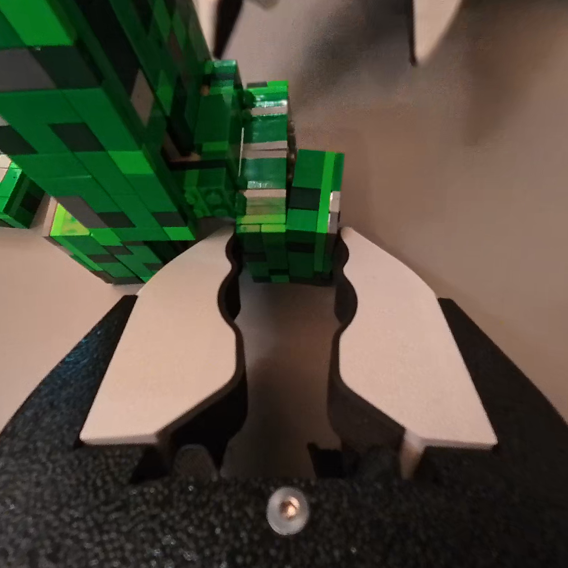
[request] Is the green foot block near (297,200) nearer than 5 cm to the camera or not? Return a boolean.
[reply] False
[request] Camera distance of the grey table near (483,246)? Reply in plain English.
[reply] The depth of the grey table near (483,246) is 15.8 cm.
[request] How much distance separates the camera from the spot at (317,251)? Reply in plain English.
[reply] The camera depth at the spot at (317,251) is 12.5 cm.
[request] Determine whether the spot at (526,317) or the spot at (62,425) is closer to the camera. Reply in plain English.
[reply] Comparing how far the spot at (526,317) and the spot at (62,425) are from the camera, the nearer is the spot at (62,425).
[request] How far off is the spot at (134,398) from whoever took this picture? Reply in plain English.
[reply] As far as I can tell, the spot at (134,398) is 7.0 cm from the camera.
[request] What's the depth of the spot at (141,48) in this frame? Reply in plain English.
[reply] The camera depth at the spot at (141,48) is 7.5 cm.
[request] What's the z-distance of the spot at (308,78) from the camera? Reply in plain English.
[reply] Seen from the camera, the spot at (308,78) lies at a depth of 19.7 cm.
